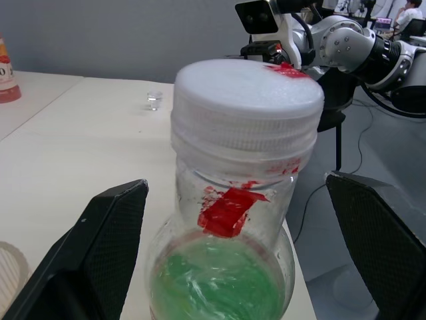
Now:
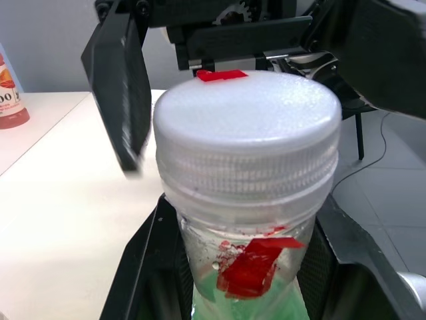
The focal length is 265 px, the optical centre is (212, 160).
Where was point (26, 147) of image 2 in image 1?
[18, 124]
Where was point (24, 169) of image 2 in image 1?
[16, 145]
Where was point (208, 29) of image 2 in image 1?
moved
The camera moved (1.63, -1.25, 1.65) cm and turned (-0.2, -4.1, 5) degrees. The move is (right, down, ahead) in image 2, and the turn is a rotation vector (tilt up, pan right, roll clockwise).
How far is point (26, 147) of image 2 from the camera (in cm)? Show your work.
Same point in image 1: (18, 124)
Lens distortion: small
Without the rotation = (18, 124) rotated by (0.2, 4.1, -5) degrees = (43, 140)
Disparity in x = 43 − 26 = 17 px
Pixels from centre = 43 − 212 = -169 px
Depth = (focal length × move right − pixels from centre × move ahead) / disparity = (265 × 1.63 − (-169) × 1.65) / 17 = (431.95 − (-278.85)) / 17 = 710.8 / 17 = 41.8 cm
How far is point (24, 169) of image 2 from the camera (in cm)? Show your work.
Same point in image 1: (16, 145)
Lens distortion: small
Without the rotation = (16, 145) rotated by (0.2, 4.1, -5) degrees = (43, 160)
Disparity in x = 43 − 24 = 19 px
Pixels from centre = 43 − 212 = -169 px
Depth = (focal length × move right − pixels from centre × move ahead) / disparity = (265 × 1.63 − (-169) × 1.65) / 19 = (431.95 − (-278.85)) / 19 = 710.8 / 19 = 37.4 cm
